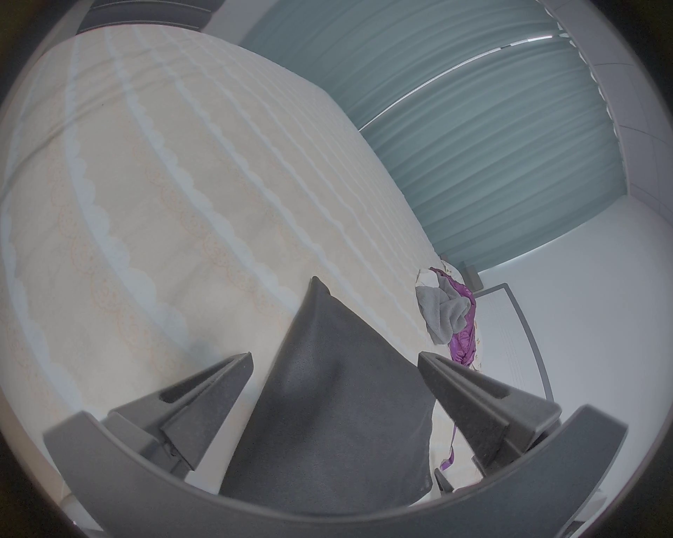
The spot at pixel (466, 301) lies at roughly 17.3 inches from the camera.
The z-distance from the camera to the spot at pixel (261, 265) is 5.9 inches.
Of the spot at pixel (418, 229) and the spot at pixel (376, 354), the one nearer the lens is the spot at pixel (376, 354).
Out of the spot at pixel (214, 147) and the spot at pixel (444, 133), closest to the camera is the spot at pixel (214, 147).
